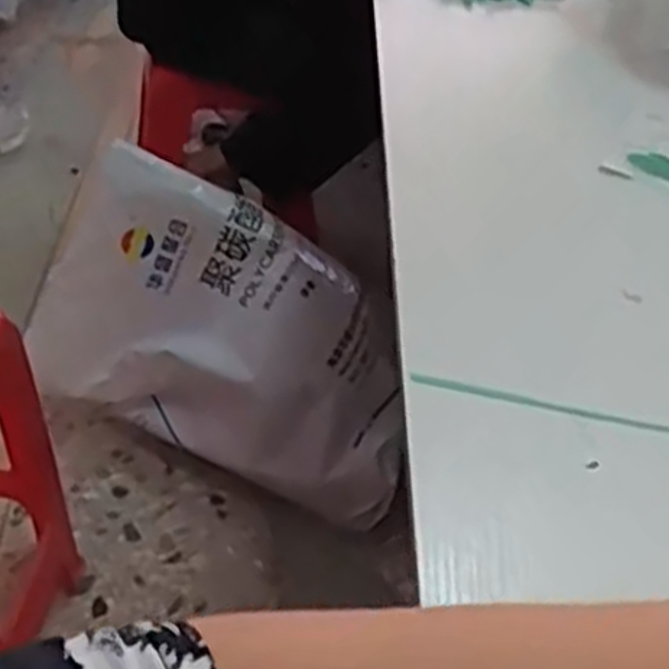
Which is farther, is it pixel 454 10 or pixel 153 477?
pixel 153 477

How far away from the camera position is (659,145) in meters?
0.895

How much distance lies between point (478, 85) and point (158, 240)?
2.146ft

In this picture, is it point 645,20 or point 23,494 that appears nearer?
point 645,20

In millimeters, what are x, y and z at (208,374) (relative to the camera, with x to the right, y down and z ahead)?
(-192, 61, 1553)

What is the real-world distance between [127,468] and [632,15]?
1007mm

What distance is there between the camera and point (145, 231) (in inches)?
58.59

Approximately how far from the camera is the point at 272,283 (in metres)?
1.504

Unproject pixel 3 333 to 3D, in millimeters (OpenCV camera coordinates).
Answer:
(-380, -2, 1163)

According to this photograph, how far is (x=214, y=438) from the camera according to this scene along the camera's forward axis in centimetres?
155.9

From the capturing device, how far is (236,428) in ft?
5.054

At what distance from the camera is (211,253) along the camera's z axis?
1.540 meters

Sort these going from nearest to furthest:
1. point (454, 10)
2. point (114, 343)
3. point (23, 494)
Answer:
point (454, 10)
point (23, 494)
point (114, 343)

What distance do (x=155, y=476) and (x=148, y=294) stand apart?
0.931ft

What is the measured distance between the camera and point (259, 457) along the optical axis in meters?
1.523

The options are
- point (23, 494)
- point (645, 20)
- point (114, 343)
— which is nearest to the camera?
point (645, 20)

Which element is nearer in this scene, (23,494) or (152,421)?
(23,494)

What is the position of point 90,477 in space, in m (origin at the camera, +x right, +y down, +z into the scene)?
(-0.379, 0.221, 1.589)

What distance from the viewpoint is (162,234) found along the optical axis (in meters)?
1.501

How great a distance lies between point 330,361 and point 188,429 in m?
0.267

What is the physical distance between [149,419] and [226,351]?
6.80 inches

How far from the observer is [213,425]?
61.22 inches

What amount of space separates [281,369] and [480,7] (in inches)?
23.36
